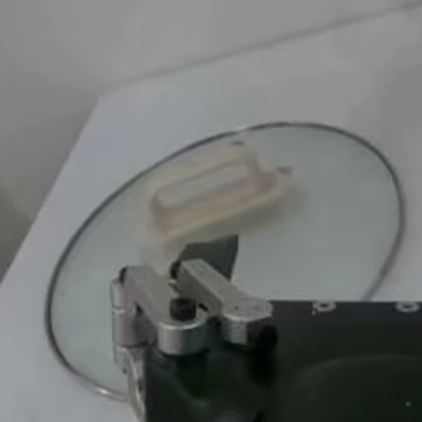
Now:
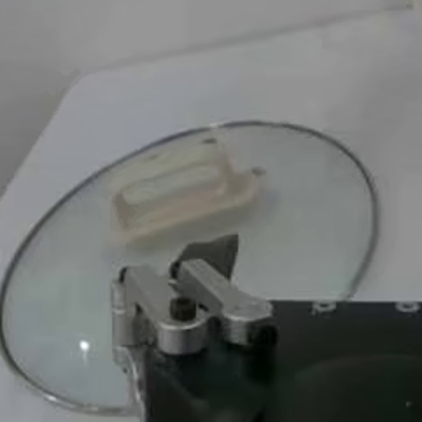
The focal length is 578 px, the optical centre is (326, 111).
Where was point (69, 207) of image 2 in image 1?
[105, 214]
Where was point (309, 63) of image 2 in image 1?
[326, 64]
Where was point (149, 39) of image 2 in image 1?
[170, 50]
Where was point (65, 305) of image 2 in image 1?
[110, 306]
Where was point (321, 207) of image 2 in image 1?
[348, 200]
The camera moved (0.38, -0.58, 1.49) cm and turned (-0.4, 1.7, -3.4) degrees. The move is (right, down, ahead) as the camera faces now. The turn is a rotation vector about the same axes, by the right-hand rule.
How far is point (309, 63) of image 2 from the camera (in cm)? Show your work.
Match in image 1: (326, 64)
Lens distortion: small
Corrected for the turn = (326, 64) rotated by (0.4, -1.7, 3.4) degrees = (312, 59)
Parallax in y = 59 - 63 = -4 px, too small to triangulate
Depth by eye ~ 63.2 cm
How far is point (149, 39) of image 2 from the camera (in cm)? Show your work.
Match in image 1: (170, 50)
Lens distortion: small
Corrected for the turn = (170, 50) rotated by (0.4, -1.7, 3.4) degrees = (155, 36)
Parallax in x = 155 - 149 = 6 px, too small to triangulate
Depth by eye ~ 70.1 cm
